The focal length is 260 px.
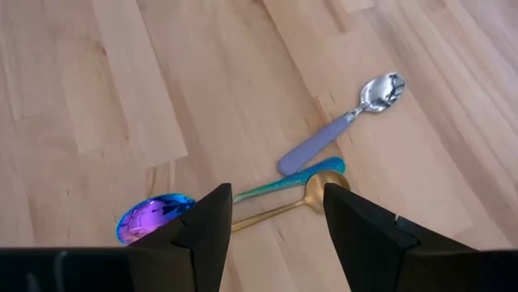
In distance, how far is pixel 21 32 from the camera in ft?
0.873

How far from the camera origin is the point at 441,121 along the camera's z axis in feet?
0.936

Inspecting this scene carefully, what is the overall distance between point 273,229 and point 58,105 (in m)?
0.233

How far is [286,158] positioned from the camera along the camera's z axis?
0.820 ft

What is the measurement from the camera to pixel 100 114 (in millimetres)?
249

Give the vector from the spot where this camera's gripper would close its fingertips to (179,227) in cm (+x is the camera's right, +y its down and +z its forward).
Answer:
(-3.0, 0.2, -4.3)

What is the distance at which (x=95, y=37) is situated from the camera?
0.897ft

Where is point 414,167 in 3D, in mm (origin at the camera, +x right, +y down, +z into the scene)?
(160, 20, 265)

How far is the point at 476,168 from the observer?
27.2 cm

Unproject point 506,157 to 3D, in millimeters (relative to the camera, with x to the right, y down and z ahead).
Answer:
(268, 10, 280)

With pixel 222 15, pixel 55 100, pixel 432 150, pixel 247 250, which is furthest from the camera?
pixel 222 15

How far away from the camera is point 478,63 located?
315mm

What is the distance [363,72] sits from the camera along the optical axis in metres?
0.293

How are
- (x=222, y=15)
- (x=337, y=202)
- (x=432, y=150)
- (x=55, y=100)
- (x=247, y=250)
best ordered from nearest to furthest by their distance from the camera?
(x=337, y=202)
(x=247, y=250)
(x=55, y=100)
(x=432, y=150)
(x=222, y=15)

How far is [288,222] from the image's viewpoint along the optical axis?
0.236 meters

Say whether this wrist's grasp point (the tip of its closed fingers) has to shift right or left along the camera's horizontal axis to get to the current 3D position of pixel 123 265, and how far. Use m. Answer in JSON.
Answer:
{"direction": "left", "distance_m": 0.028}

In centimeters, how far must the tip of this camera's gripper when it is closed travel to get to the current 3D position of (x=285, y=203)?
13.7

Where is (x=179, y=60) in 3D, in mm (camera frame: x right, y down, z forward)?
(-81, -91, 275)

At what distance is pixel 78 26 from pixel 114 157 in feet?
0.505

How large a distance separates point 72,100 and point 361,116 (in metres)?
0.288

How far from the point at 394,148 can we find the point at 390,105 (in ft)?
0.147

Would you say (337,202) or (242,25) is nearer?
(337,202)

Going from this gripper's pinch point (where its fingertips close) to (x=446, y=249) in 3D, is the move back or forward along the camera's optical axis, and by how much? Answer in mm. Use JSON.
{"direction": "back", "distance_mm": 51}

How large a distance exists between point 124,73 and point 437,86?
342 millimetres

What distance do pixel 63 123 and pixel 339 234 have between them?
0.862ft

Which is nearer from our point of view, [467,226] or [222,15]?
[467,226]

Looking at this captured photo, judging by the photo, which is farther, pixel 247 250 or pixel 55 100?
pixel 55 100
